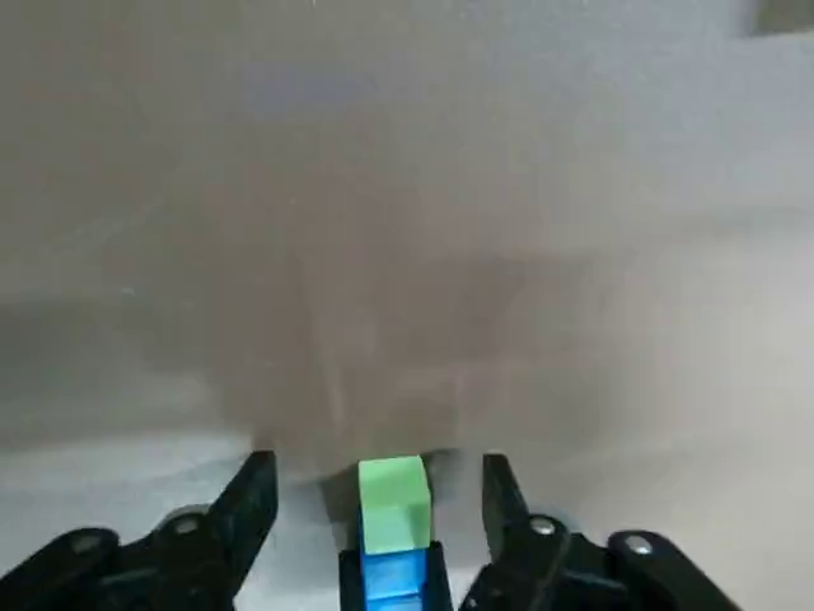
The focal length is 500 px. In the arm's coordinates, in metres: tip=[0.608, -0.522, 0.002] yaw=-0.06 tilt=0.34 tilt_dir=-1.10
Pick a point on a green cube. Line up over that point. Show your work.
Green cube: at (394, 489)
Where the gripper would land: (383, 472)
Error right in the image ~ 0.002 m
Error up in the image ~ 0.006 m (as if seen from straight overhead; perspective puts the point's pixel below the landing spot)
Image right, in the arm's axes = (cos(yaw), sin(yaw)) = (cos(-0.06), sin(-0.06)) = (0.998, -0.060)
Image up, in the arm's axes = (-sin(yaw), cos(yaw)) = (0.060, 0.998)
Move = error right * image right + error up * image up = 0.002 * (0.998, -0.060) + 0.006 * (0.060, 0.998) = (0.002, 0.006) m
Goal = tip + move = (0.608, -0.522) + (0.002, 0.006) = (0.610, -0.516) m
Length of the move = sqrt(0.002**2 + 0.006**2) = 0.006 m
Lined up before the move (within 0.02 m)? 0.006 < 0.02, so yes
